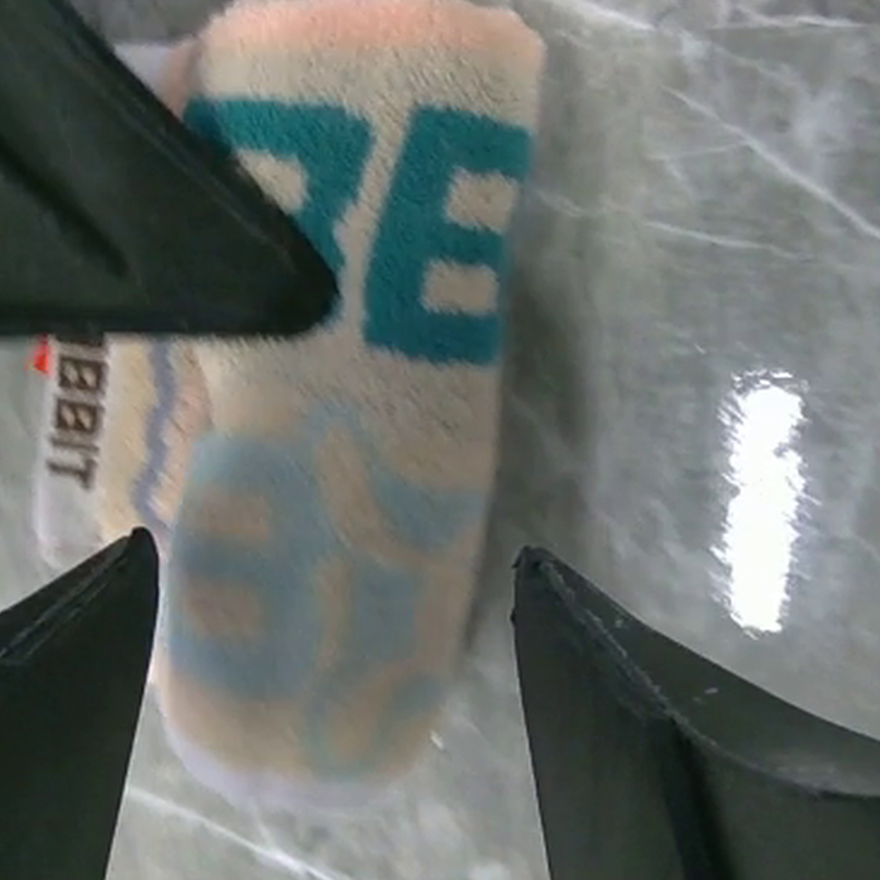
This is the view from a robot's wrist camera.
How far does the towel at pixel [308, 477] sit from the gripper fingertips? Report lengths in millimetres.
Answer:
16 millimetres
